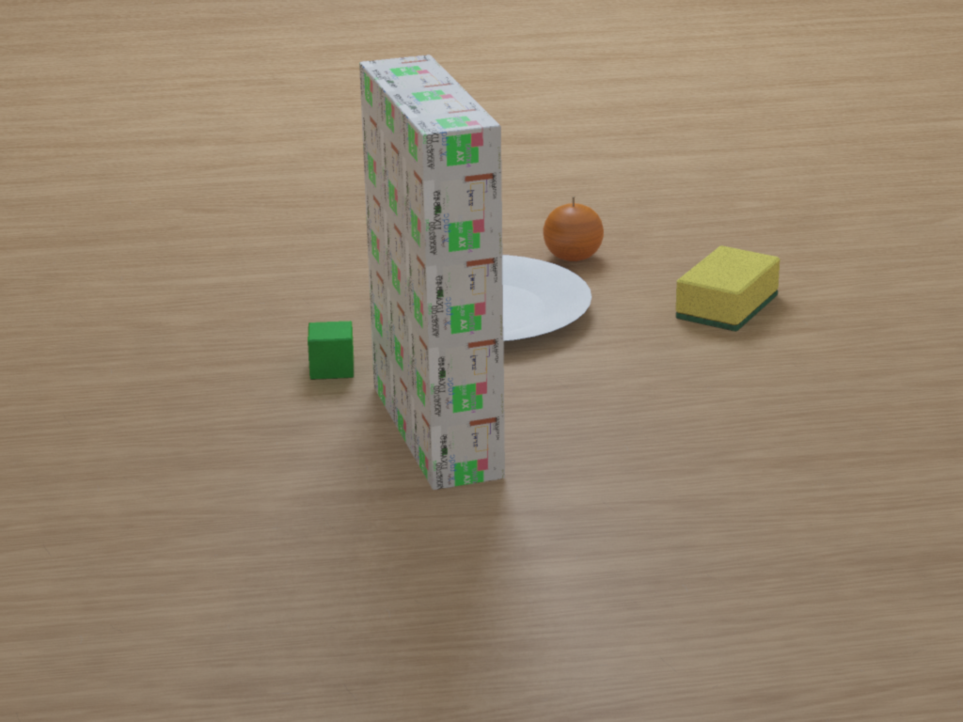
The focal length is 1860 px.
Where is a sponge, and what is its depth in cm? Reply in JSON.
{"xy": [727, 288], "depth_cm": 172.6}
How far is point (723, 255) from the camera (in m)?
1.798
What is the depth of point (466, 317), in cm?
142.0
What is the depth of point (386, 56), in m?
2.555
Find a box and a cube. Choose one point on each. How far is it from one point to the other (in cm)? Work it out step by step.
Box: pixel (435, 266), depth ~ 139.4 cm
Cube: pixel (330, 350), depth ~ 164.5 cm
Difference across the image ~ 11.7 cm
Depth difference = 164.5 - 139.4 = 25.1 cm
Distance = sqrt(difference across the image**2 + depth difference**2) = sqrt(11.7**2 + 25.1**2) = 27.7 cm
